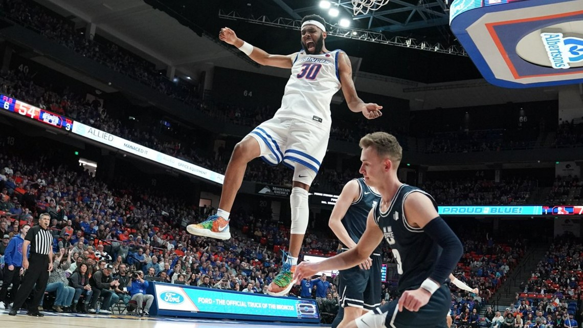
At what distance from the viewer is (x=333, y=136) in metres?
38.9

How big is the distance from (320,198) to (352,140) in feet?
17.5

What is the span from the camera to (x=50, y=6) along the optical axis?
29062mm

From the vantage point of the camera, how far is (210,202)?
37938 millimetres

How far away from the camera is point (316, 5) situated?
94.8 ft

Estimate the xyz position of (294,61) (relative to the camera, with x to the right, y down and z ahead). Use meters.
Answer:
(0.03, -1.10, 5.68)

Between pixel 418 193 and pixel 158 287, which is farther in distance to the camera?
pixel 158 287

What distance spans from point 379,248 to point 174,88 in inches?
1191

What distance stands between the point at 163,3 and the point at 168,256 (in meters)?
14.5

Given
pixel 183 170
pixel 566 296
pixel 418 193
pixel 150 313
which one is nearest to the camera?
pixel 418 193

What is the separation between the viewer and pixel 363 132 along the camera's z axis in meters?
40.9

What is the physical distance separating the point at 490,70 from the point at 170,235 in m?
16.2

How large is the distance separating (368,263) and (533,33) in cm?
1225

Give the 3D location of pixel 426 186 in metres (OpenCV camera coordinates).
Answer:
(10.20, 1.66, 40.16)

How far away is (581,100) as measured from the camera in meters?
37.8

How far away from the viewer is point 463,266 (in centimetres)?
3322

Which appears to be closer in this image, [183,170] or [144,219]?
[144,219]

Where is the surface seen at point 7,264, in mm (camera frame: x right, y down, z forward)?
(-6131, 2167, 11469)

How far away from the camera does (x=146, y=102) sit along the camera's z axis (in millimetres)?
32938

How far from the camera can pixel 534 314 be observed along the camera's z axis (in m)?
23.7

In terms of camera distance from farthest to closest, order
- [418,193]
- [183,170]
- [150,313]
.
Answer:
[183,170] > [150,313] > [418,193]

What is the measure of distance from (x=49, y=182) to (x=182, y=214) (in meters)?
9.11

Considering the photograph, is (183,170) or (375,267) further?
(183,170)
